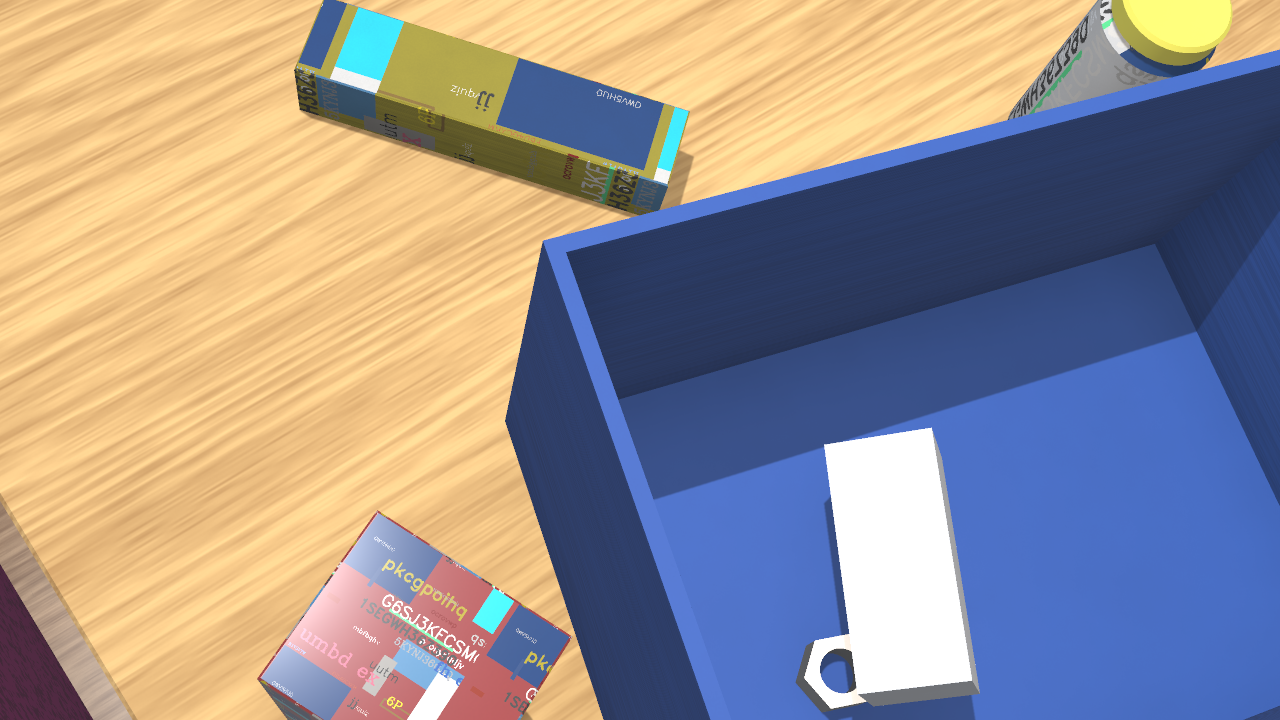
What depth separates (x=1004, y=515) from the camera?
0.747 meters

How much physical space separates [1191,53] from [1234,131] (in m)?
0.048

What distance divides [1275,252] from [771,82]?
27.5 cm

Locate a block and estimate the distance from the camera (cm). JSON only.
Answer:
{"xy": [900, 569], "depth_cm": 65.0}

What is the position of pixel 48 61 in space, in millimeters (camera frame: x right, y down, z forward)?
(-304, -153, 755)

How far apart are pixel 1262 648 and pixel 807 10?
0.418 m

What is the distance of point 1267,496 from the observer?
77.2 centimetres

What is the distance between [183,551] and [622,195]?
0.278 metres

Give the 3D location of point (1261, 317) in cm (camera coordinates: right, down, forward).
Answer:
(31.4, -2.2, 74.4)

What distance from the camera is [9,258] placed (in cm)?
71.8

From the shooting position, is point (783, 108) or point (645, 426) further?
point (783, 108)

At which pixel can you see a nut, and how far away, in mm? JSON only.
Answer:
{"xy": [815, 681], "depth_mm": 687}

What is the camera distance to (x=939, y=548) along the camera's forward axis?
2.128ft

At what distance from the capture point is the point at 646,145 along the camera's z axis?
743 millimetres

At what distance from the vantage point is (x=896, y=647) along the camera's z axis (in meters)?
0.640

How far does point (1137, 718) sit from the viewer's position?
722 millimetres

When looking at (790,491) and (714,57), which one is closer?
(790,491)

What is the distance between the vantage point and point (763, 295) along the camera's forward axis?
653mm

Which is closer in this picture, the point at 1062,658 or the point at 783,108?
the point at 1062,658
